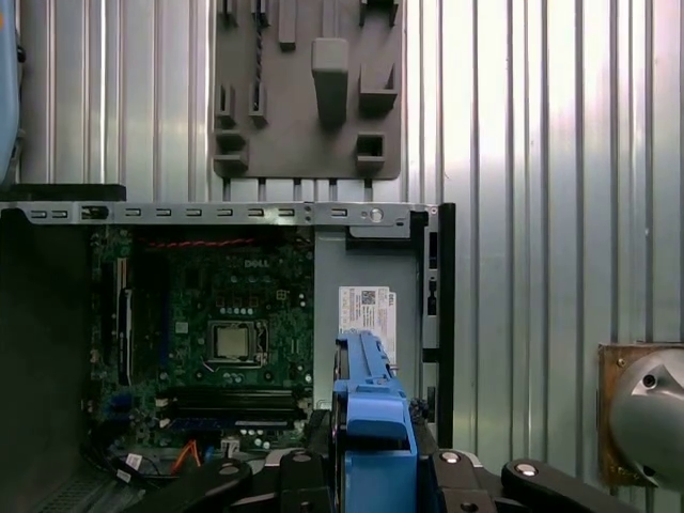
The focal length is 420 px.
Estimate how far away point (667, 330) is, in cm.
47.1
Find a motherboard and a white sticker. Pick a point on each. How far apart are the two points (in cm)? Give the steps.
Motherboard: pixel (203, 337), depth ≈ 45.4 cm
White sticker: pixel (364, 305), depth ≈ 31.5 cm
Offset in the image plane ≈ 17.3 cm
Depth offset = 45.4 − 31.5 = 13.9 cm
Distance = √(offset in the image plane² + depth offset²) = √(17.3² + 13.9²) = 22.2 cm
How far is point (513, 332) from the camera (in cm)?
47.2
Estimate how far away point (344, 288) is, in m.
0.315
